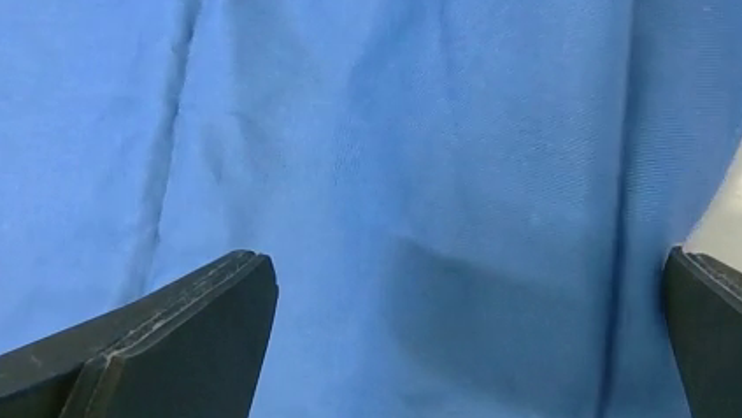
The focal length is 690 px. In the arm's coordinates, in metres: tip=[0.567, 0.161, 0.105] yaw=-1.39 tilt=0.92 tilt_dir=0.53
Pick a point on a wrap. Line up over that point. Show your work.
Wrap: pixel (404, 155)
Going straight down, the gripper lands at: (479, 248)
Error right in the picture ~ -0.023 m
Error up in the picture ~ 0.021 m
Picture right, in the arm's axes = (cos(yaw), sin(yaw)) = (cos(-1.39), sin(-1.39)) = (0.180, -0.984)
Picture up, in the arm's axes = (-sin(yaw), cos(yaw)) = (0.984, 0.180)
Move = error right * picture right + error up * picture up = -0.023 * (0.180, -0.984) + 0.021 * (0.984, 0.180) = (0.017, 0.026) m
New position = tip + move = (0.567, 0.161) + (0.017, 0.026) = (0.584, 0.187) m
Length of the move = sqrt(0.017**2 + 0.026**2) = 0.031 m
Lined up already (within 0.02 m)? 0.031 >= 0.02, so no
